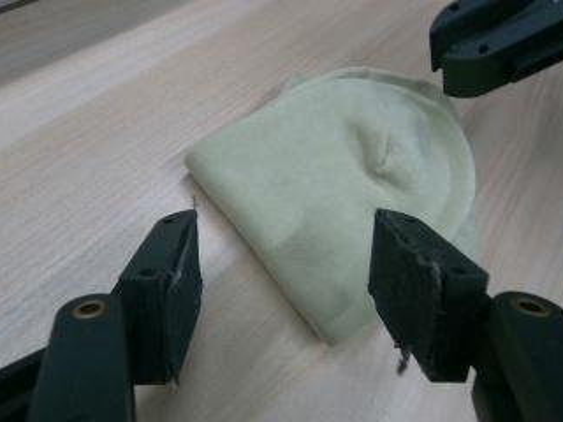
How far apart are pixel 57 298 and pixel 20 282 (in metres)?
0.011

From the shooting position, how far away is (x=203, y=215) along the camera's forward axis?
131 millimetres

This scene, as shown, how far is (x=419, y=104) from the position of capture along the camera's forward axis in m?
0.163

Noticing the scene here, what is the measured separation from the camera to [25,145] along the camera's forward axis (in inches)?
4.78

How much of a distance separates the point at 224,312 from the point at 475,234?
110mm

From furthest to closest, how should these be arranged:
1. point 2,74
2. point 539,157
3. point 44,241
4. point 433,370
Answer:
point 539,157 > point 2,74 > point 44,241 > point 433,370

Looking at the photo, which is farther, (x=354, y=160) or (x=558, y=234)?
(x=558, y=234)

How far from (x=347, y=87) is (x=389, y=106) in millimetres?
19

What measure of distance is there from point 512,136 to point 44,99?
0.716 feet

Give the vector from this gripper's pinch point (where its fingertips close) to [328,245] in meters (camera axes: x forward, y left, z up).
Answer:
(0.010, -0.013, -0.003)

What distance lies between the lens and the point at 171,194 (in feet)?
0.428

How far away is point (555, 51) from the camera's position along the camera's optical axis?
12.8cm

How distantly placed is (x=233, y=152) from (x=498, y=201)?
0.126 meters

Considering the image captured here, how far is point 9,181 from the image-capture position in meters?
0.115

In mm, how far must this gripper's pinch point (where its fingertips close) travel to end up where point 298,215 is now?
18

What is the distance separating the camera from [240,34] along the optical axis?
178 mm

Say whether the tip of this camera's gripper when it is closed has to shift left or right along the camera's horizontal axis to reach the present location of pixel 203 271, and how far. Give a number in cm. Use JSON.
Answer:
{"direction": "left", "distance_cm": 2.7}

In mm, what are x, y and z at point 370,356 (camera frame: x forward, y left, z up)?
(127, -29, -48)

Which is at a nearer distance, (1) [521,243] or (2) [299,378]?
(2) [299,378]

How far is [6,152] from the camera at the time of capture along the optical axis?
0.389ft

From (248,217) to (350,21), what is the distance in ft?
0.470

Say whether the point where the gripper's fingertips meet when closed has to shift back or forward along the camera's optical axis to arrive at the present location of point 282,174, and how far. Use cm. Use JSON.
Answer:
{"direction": "forward", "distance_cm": 2.0}

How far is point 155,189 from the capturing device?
13.0cm

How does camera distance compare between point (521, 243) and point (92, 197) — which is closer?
point (92, 197)

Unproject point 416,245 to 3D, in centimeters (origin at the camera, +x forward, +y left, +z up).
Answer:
(8.1, -2.8, -0.7)

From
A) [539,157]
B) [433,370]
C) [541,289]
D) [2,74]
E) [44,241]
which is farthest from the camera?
[539,157]

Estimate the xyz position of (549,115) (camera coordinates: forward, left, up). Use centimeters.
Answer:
(22.5, -15.2, 5.4)
